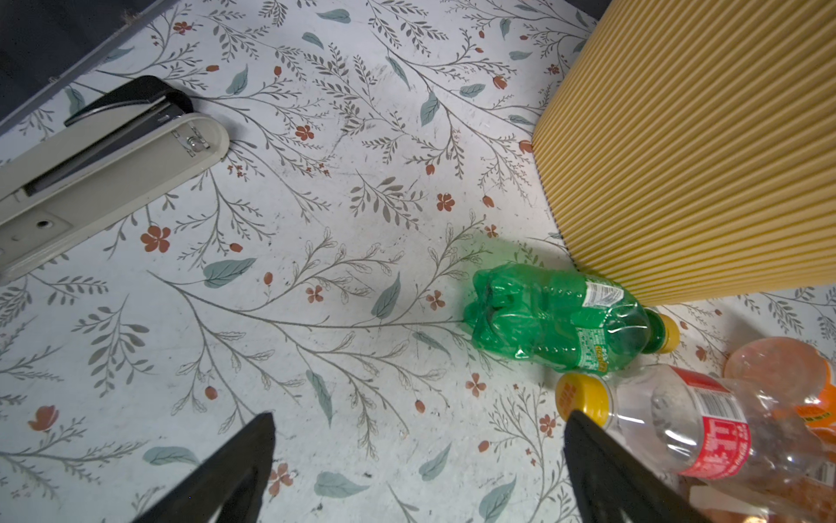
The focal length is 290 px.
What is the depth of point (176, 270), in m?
0.194
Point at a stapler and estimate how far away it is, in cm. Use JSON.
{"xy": [137, 142], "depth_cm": 17.8}
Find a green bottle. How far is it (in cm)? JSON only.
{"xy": [567, 320], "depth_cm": 19.9}
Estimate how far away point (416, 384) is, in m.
0.202
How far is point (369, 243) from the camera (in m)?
0.226
